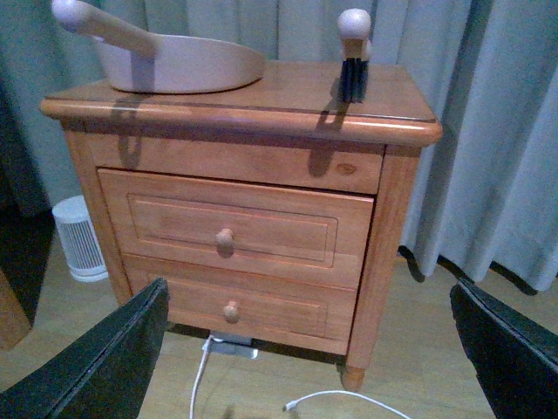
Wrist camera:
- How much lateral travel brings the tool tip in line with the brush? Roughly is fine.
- 0.06 m to the right
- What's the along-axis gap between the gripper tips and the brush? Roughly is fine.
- about 0.30 m
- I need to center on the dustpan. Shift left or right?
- left
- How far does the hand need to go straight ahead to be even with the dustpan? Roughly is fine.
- about 0.37 m
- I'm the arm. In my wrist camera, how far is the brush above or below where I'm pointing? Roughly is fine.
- 0.05 m up
